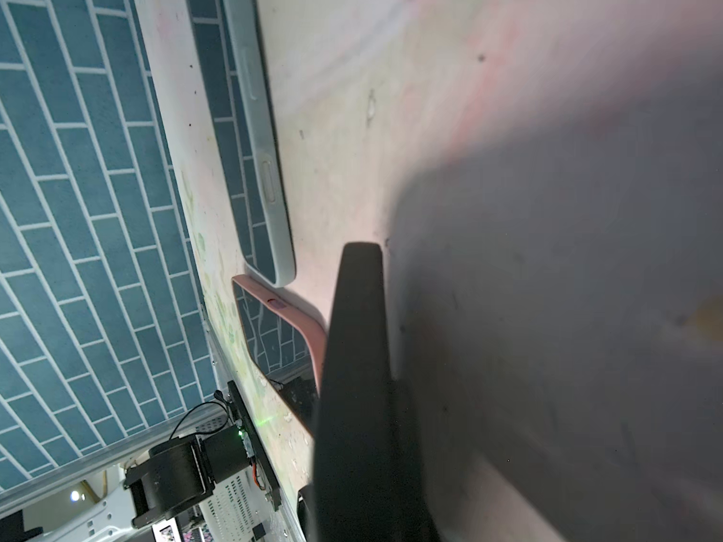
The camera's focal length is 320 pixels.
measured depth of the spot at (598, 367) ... 0.058 metres
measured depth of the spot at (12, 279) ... 0.499 metres
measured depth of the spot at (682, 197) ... 0.045 metres
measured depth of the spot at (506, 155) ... 0.065 metres
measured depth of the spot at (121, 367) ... 0.653 metres
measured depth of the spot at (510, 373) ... 0.074 metres
